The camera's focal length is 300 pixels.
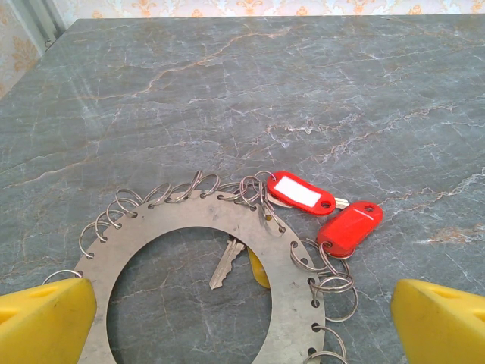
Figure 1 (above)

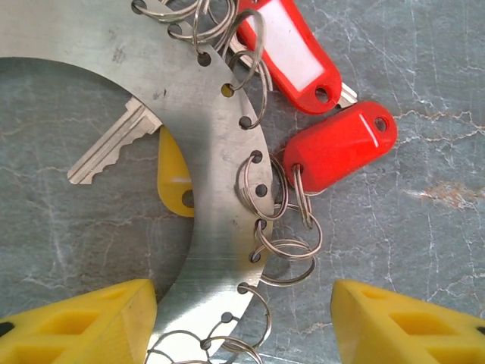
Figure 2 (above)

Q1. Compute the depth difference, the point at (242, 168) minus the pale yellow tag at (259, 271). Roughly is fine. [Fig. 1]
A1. The point at (242, 168) is 5 cm farther back.

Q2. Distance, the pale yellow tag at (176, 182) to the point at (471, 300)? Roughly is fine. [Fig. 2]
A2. roughly 15 cm

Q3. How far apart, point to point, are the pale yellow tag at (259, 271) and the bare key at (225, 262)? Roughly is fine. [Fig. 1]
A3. About 2 cm, straight-line.

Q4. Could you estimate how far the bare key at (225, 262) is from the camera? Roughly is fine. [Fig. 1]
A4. 18 cm or so.

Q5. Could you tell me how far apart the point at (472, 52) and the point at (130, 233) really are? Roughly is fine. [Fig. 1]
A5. The distance is about 37 cm.

